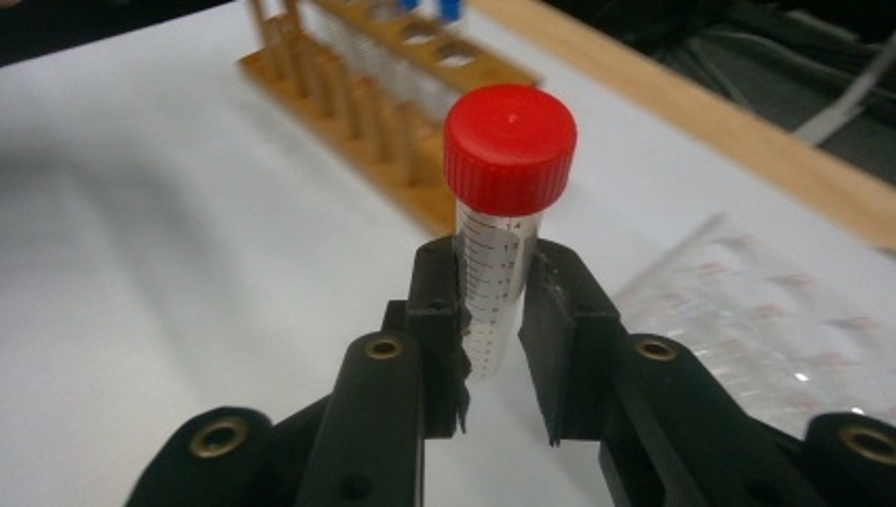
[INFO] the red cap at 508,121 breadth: 1.6 cm
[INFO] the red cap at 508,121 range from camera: 5.8 cm
